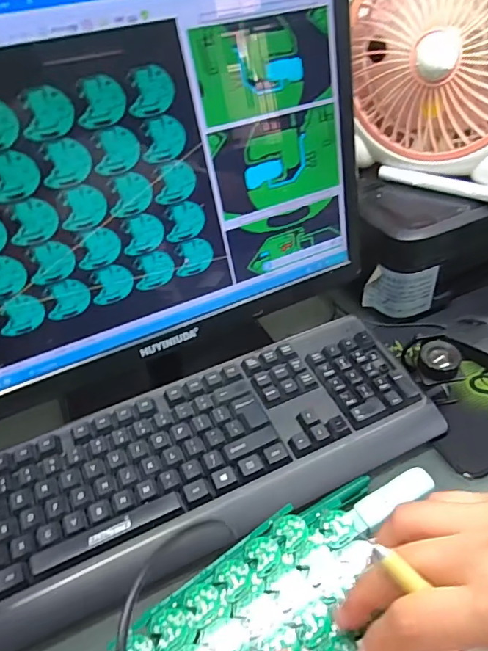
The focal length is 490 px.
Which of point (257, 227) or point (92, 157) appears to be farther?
point (257, 227)

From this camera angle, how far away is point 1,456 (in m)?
0.428

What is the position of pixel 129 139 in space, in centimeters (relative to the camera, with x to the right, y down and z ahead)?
(-8.3, -13.8, 38.5)

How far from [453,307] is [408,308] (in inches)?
2.90

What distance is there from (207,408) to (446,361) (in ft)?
0.763

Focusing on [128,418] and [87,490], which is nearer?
[87,490]

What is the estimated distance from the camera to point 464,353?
0.501 m

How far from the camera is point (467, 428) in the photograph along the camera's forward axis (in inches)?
17.41

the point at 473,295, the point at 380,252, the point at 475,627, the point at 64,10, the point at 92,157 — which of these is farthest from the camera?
the point at 473,295

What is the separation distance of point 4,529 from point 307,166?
39.1cm

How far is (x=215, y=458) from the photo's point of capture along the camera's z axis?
41.3 centimetres

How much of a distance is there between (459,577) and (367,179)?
1.552 ft

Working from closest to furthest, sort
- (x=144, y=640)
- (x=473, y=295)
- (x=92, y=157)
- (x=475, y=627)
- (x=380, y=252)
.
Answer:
(x=475, y=627), (x=144, y=640), (x=92, y=157), (x=380, y=252), (x=473, y=295)

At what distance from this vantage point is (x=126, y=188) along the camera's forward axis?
0.399 m

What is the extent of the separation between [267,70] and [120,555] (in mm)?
390

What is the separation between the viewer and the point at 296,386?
45.9 cm

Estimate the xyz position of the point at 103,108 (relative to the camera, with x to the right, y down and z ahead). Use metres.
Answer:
(-0.098, -0.153, 0.370)

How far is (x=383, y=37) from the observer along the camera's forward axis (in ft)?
1.647

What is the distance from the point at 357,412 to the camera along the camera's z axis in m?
0.434

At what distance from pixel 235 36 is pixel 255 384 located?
0.932 feet

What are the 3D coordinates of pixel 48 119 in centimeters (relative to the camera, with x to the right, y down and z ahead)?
(-13.2, -14.0, 35.9)

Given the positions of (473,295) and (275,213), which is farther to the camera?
(473,295)

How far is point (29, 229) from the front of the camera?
385 millimetres
